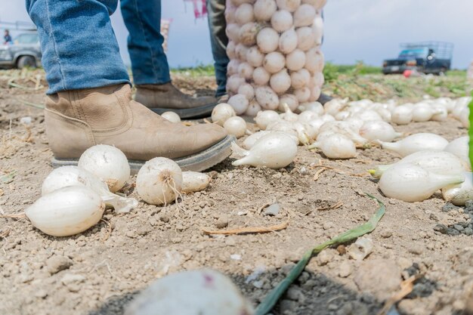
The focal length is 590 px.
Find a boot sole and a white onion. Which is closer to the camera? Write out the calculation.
Boot sole: at (183, 162), depth ≈ 93.9 cm
White onion: at (88, 182), depth ≈ 79.9 cm
Depths: 79.9 < 93.9
Closer to the camera: white onion
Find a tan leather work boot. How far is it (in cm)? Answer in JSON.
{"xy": [128, 131], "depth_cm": 94.4}
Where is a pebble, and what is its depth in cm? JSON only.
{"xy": [378, 278], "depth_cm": 63.9}
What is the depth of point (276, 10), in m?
1.321
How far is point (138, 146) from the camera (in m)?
0.939
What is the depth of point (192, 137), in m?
0.941
